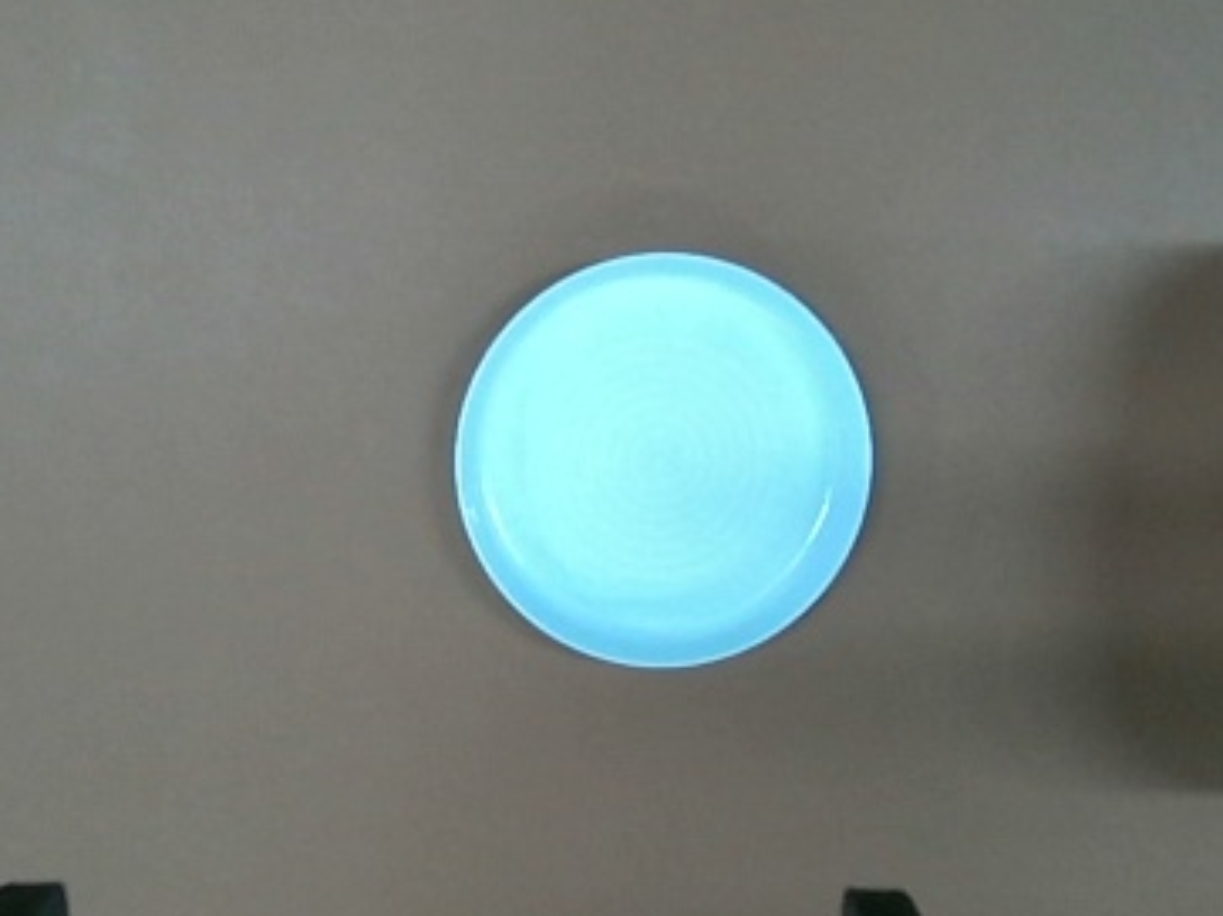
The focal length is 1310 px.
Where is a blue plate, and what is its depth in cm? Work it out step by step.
Position in the image: (665, 422)
Endpoints: (456, 459), (870, 459)
Span in pixels = 870 - 456 = 414 px
Actual span ≈ 18.7 cm
Distance = focal length · actual span / span in pixels = 1310 · 18.7 / 414 = 59.2 cm
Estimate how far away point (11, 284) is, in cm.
59.2
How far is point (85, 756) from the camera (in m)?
0.613
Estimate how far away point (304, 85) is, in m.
0.585
